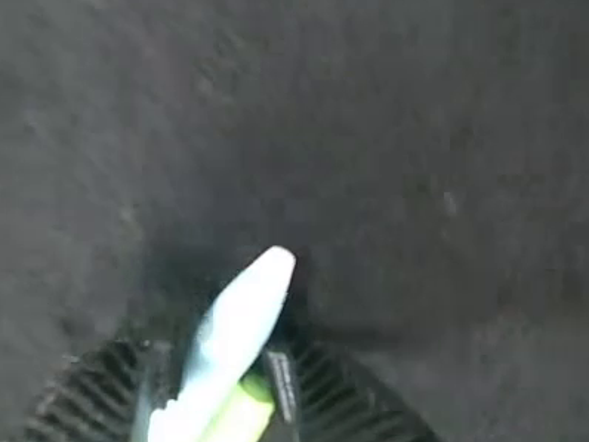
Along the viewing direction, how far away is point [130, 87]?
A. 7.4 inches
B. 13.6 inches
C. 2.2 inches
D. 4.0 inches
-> D
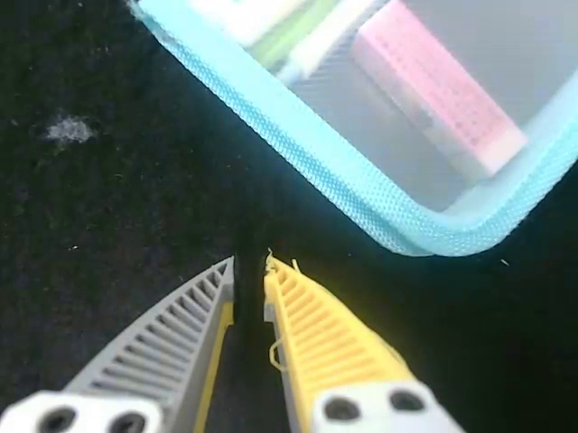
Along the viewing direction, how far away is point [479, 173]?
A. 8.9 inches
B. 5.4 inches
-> B
